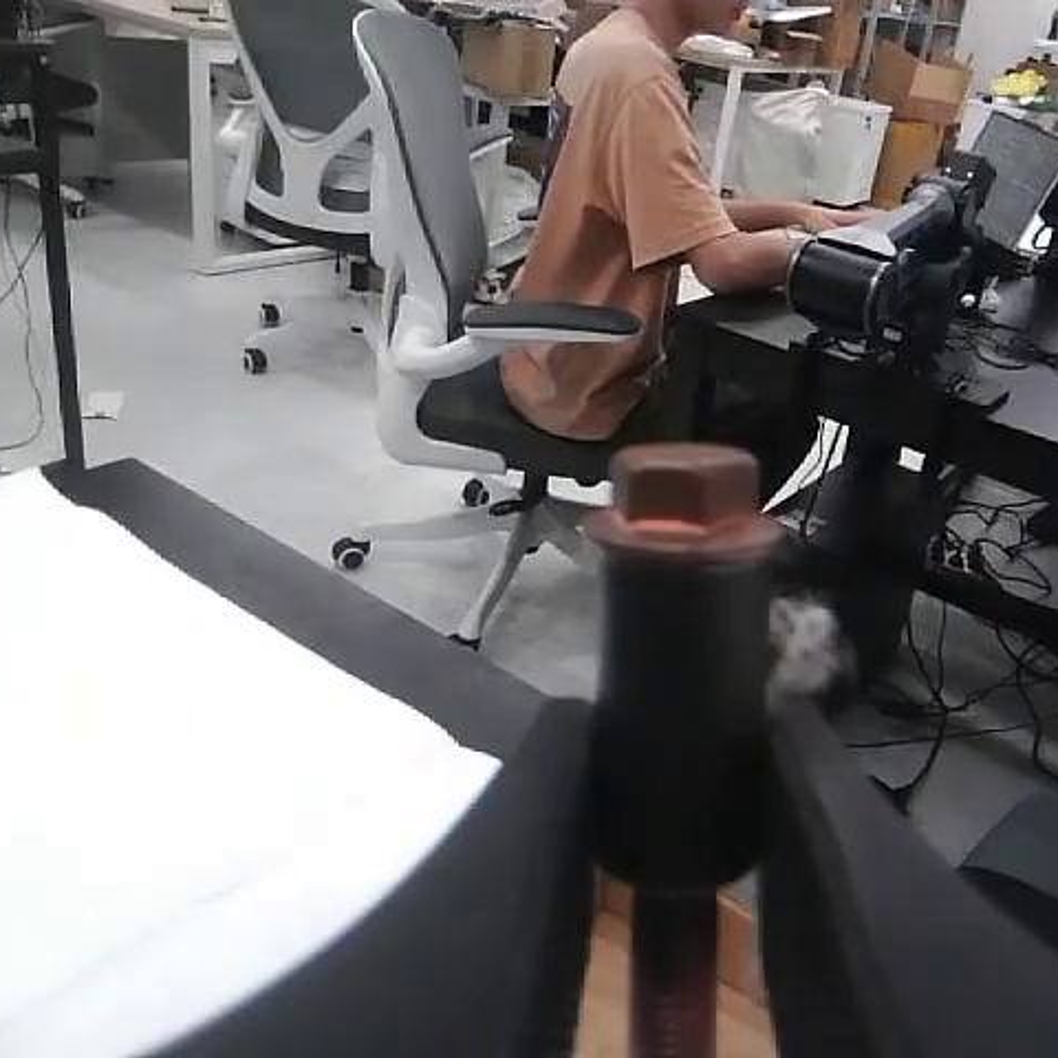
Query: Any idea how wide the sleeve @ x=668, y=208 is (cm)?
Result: 14.7 cm or so.
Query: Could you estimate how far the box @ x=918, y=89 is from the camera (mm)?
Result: Approximately 6114 mm.
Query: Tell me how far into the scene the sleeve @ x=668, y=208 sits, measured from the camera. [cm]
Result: I'd estimate 149.9 cm.
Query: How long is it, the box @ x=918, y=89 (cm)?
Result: I'd put the box @ x=918, y=89 at 53.6 cm.
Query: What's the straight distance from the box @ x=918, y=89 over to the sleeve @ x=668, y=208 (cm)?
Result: Looks like 514.0 cm.
